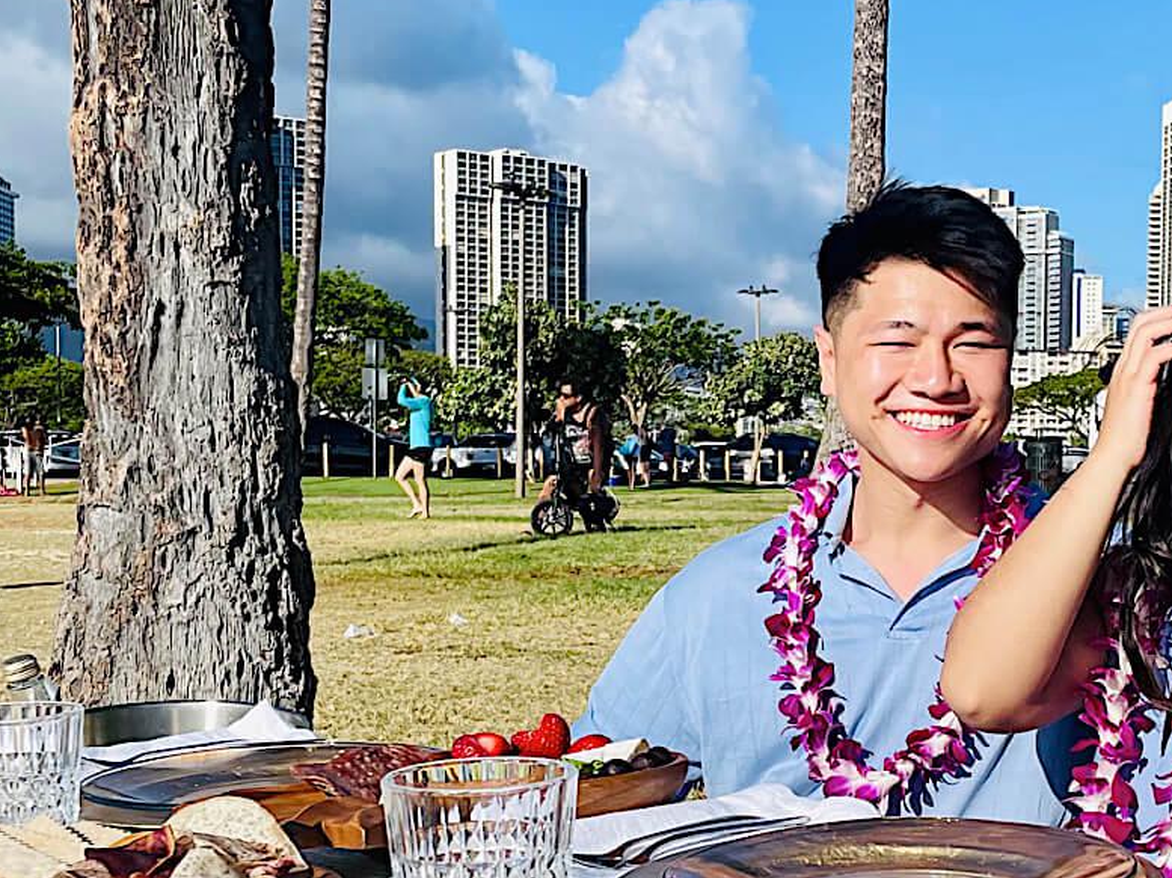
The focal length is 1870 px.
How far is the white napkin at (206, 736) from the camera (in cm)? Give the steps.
Opposite edges: (79, 754), (301, 720)
Real span ≈ 34.7 cm
Apparent span = sqrt((301 - 79)^2 + (754 - 720)^2) = 225 px
Distance = focal length * real span / apparent span = 1870 * 34.7 / 225 = 288.4 cm
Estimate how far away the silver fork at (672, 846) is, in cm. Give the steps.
Opposite edges: (582, 864), (768, 817)
Real span ≈ 22.4 cm
Apparent span = sqrt((768 - 582)^2 + (864 - 817)^2) = 192 px
Distance = focal length * real span / apparent span = 1870 * 22.4 / 192 = 218.2 cm
